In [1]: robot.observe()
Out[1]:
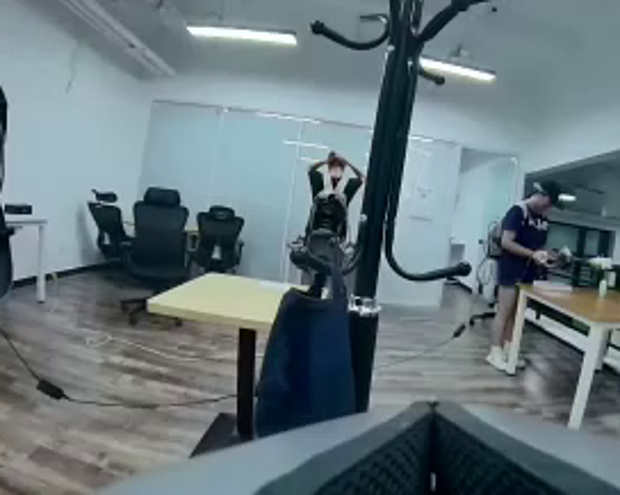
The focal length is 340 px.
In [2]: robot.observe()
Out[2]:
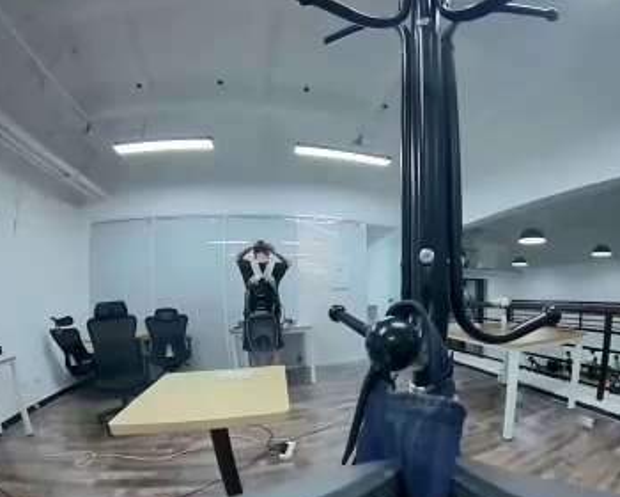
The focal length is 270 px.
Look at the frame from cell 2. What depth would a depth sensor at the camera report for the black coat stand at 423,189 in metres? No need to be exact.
0.2
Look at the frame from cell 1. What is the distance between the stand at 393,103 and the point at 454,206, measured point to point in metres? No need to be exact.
4.1
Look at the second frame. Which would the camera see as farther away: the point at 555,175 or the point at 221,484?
point at 555,175
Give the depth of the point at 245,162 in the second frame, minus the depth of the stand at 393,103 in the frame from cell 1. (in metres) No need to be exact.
4.0
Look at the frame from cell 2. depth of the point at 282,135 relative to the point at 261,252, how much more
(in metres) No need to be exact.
1.0
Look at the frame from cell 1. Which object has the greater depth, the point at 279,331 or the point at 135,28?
point at 135,28
